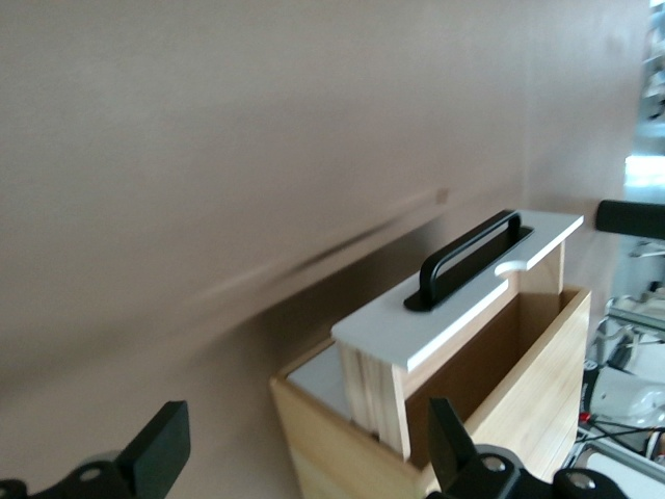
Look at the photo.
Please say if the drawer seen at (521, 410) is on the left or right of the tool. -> right
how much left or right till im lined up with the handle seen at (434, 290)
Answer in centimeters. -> right 9.2 centimetres
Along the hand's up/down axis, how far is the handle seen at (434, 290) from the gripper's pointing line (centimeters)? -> up 1.7 centimetres
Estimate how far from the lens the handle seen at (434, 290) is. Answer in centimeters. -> 33.2 centimetres
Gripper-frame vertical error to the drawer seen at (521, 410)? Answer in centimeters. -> down 11.2 centimetres
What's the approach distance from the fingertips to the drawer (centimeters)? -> 22.3 centimetres
